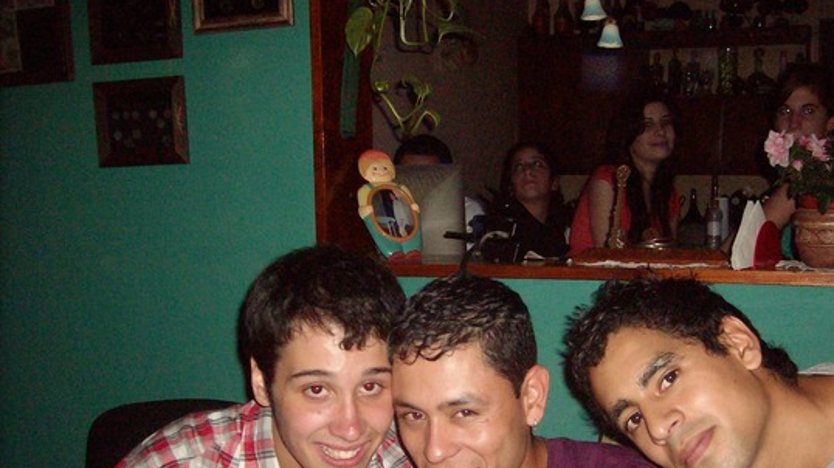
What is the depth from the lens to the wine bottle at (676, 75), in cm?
558.5
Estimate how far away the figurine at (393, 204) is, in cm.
281.2
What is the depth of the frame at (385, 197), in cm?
281.2
